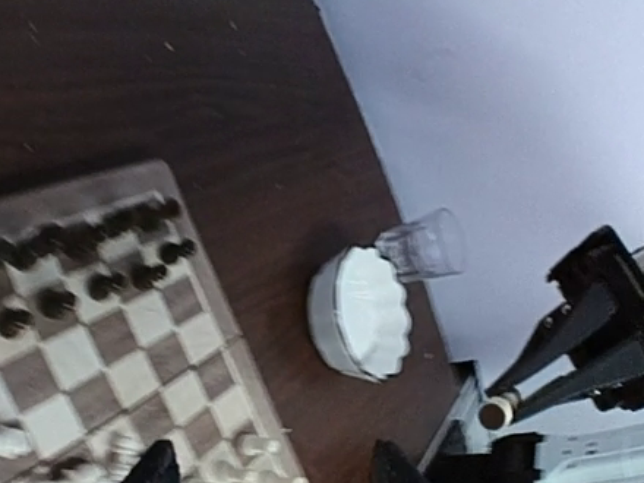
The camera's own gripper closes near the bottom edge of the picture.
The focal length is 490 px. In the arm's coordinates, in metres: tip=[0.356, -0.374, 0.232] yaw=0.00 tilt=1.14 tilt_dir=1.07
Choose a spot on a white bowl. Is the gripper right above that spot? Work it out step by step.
White bowl: at (360, 319)
Going straight down, the gripper lands at: (9, 434)
Error right in the picture ≈ 0.351 m
Error up in the picture ≈ 0.144 m
Picture right, in the arm's axes = (cos(yaw), sin(yaw)) = (cos(0.00), sin(0.00)) = (1.000, 0.000)
Picture up, in the arm's axes = (-sin(yaw), cos(yaw)) = (0.000, 1.000)
Move = error right · picture right + error up · picture up = 0.351 · (1.000, 0.000) + 0.144 · (0.000, 1.000) = (0.351, 0.144) m
Goal = tip + move = (0.356, -0.374) + (0.351, 0.144) = (0.707, -0.230) m
Distance to move = √(0.351² + 0.144²) = 0.379 m
Lined up (within 0.02 m)? 0.379 ≥ 0.02, so no
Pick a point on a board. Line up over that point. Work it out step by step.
Board: at (145, 363)
Going straight down, the gripper lands at: (9, 434)
Error right in the picture ≈ 0.086 m
Error up in the picture ≈ 0.056 m
Picture right, in the arm's axes = (cos(yaw), sin(yaw)) = (cos(0.00), sin(0.00)) = (1.000, 0.000)
Picture up, in the arm's axes = (-sin(yaw), cos(yaw)) = (0.000, 1.000)
Move = error right · picture right + error up · picture up = 0.086 · (1.000, 0.000) + 0.056 · (0.000, 1.000) = (0.086, 0.056) m
Goal = tip + move = (0.356, -0.374) + (0.086, 0.056) = (0.442, -0.318) m
Distance to move = √(0.086² + 0.056²) = 0.103 m
Lined up before the move (within 0.02 m)? 0.103 ≥ 0.02, so no
